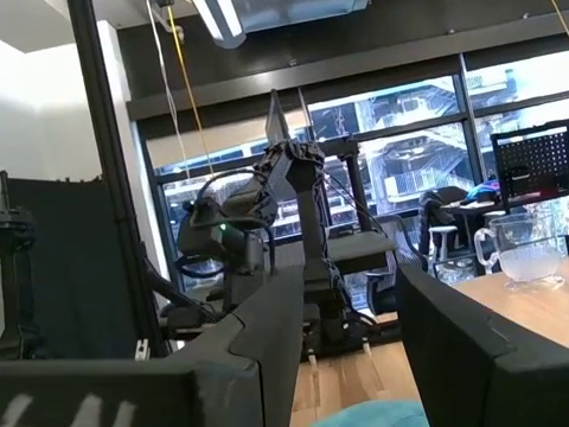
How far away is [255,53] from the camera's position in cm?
364.0

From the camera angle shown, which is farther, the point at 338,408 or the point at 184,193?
the point at 184,193

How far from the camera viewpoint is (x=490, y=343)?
2.39 inches

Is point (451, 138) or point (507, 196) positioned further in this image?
point (451, 138)

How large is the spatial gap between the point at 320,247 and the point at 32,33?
3540 millimetres

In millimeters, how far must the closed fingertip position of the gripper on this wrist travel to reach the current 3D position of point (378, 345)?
708

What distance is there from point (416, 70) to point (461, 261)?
1910mm

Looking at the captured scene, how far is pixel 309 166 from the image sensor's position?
0.751 meters

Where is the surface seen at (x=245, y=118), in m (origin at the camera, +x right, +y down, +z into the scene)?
(-0.358, -0.912, 3.713)

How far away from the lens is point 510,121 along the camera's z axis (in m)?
3.552

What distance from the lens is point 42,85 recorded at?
3444 mm

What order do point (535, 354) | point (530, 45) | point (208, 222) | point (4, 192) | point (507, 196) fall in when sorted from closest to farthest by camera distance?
point (535, 354)
point (208, 222)
point (507, 196)
point (4, 192)
point (530, 45)

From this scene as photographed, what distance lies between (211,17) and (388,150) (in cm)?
198.1

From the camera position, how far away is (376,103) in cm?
368.7

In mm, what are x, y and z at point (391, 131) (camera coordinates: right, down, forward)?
(1048, -801, 3654)

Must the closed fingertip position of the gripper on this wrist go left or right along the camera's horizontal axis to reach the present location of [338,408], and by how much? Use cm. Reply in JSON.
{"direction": "right", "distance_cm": 6.0}

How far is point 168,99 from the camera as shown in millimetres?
3693

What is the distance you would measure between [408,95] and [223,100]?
1.781 meters

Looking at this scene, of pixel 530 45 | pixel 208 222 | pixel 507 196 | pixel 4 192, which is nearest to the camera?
pixel 208 222

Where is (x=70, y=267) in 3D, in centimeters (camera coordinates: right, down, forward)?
(-158.3, 40.2, 298.4)

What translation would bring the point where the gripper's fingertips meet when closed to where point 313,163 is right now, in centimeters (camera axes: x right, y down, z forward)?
(3.8, -11.7, 64.2)

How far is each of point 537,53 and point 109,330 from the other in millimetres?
4544

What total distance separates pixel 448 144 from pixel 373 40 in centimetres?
121.7

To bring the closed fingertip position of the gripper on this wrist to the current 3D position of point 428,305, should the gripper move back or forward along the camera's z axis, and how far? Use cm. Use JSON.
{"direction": "back", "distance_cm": 2.8}

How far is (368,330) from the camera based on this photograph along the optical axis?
775 millimetres

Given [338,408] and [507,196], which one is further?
[507,196]

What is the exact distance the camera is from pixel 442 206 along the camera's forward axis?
3178 mm
